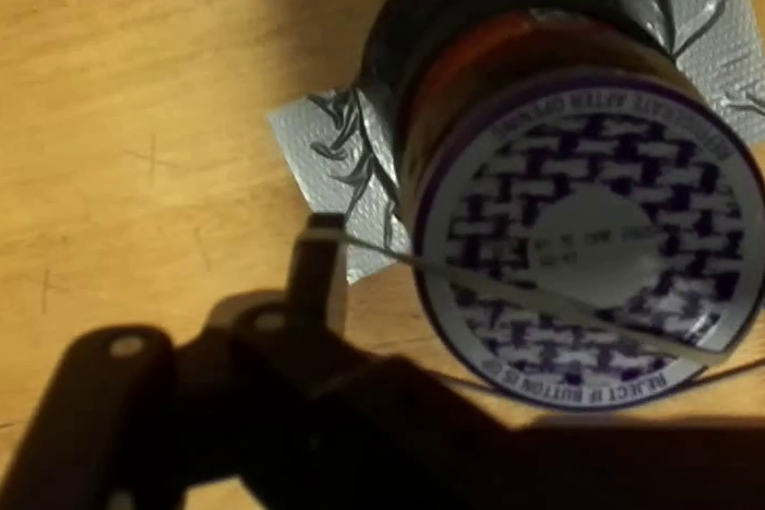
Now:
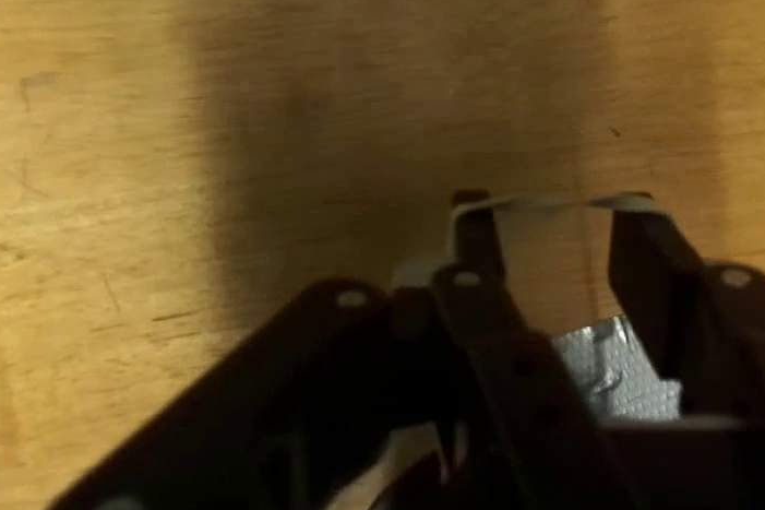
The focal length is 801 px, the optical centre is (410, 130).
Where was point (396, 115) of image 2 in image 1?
out of view
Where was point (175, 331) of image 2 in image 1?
out of view
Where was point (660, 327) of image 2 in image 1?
on the gripper
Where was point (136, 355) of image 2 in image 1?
out of view
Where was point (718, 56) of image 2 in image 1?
out of view
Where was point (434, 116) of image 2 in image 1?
out of view
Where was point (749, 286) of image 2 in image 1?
on the gripper
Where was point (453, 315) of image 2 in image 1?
on the gripper
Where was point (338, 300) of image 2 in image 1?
on the gripper
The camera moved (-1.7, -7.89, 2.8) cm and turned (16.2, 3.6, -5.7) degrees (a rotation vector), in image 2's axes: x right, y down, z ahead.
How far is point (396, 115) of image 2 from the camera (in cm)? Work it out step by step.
Match in image 1: out of view, so can't triangulate
Depth ≈ 24.0 cm
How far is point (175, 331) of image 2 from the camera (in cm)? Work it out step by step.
Match in image 1: out of view, so can't triangulate
Depth ≈ 24.1 cm
